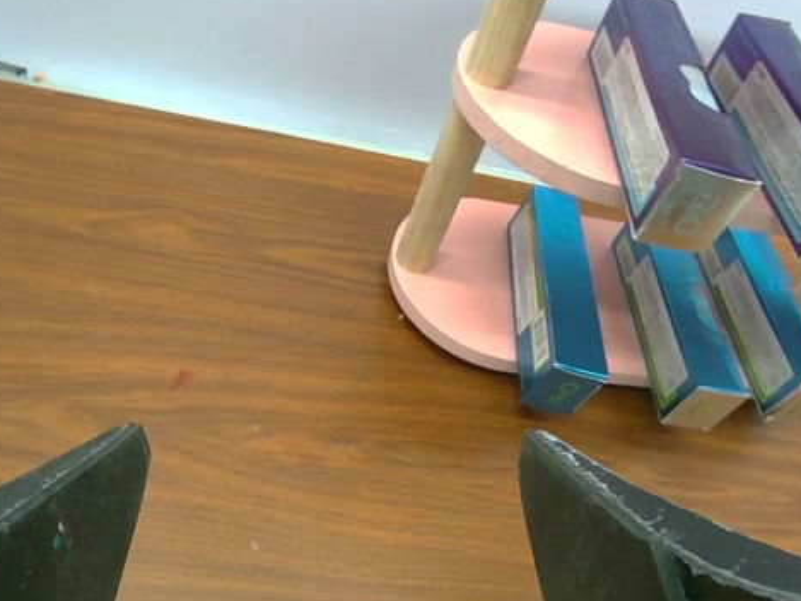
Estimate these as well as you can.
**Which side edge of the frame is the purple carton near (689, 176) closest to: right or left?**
right

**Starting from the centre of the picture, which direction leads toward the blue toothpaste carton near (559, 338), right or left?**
right

